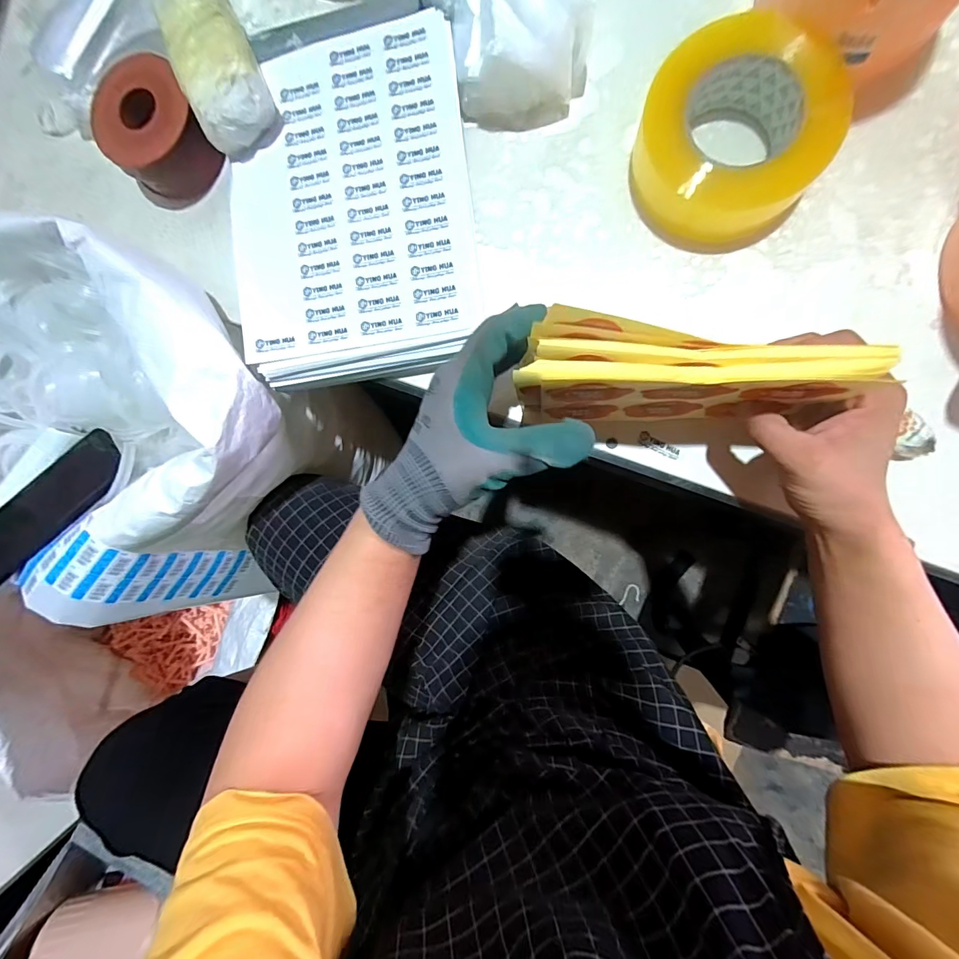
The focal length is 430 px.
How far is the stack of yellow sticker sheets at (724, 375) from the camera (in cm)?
28.9
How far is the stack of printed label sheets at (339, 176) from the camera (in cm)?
38.0
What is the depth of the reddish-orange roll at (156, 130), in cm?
39.9
